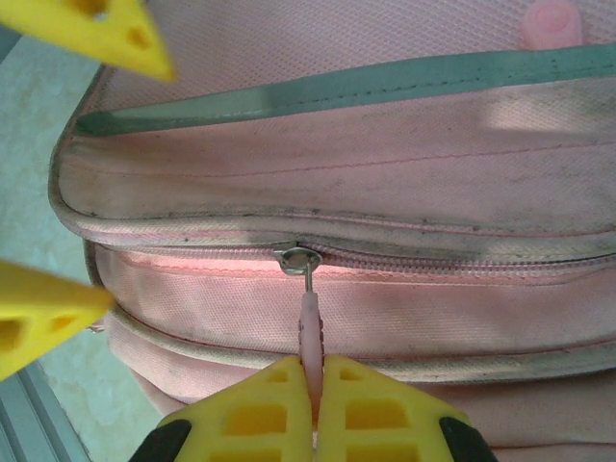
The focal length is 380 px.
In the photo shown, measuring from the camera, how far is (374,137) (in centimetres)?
12.1

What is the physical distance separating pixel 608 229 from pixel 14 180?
0.483m

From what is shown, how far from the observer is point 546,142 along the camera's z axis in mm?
111

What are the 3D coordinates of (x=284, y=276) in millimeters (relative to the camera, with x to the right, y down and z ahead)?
(-8, 14, 125)

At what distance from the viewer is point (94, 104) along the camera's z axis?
0.541ft

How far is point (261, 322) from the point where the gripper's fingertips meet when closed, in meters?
0.037

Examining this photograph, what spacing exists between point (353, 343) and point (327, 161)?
0.191 ft

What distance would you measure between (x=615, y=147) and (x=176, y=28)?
0.164 m

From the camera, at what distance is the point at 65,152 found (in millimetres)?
146

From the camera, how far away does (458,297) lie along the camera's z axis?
4.38 inches

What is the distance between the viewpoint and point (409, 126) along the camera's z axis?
119mm

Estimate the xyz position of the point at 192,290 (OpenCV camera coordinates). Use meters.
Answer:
(-0.042, 0.020, 0.137)

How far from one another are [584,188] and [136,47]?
0.135 meters

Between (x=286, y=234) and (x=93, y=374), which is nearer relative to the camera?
(x=286, y=234)

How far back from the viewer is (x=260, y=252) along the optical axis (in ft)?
0.357

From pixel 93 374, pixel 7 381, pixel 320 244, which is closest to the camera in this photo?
pixel 320 244

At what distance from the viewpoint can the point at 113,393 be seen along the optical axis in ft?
0.817

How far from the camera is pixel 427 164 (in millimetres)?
116

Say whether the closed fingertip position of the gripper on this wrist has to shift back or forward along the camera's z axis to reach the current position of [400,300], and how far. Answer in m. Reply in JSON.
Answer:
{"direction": "forward", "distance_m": 0.021}

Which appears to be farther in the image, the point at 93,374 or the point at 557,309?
the point at 93,374

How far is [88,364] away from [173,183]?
0.681 feet

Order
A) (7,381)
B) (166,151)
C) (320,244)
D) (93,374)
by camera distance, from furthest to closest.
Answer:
(7,381)
(93,374)
(166,151)
(320,244)

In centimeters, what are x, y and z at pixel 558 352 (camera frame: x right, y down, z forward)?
(7.2, 3.4, 10.8)

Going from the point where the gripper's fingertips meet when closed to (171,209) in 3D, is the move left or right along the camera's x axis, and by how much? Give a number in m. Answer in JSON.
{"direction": "left", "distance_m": 0.043}

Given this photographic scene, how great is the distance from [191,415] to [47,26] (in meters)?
0.112

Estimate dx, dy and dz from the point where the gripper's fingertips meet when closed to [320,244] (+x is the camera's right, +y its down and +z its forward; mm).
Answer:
(3, -33, 13)

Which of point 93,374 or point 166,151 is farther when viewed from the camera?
point 93,374
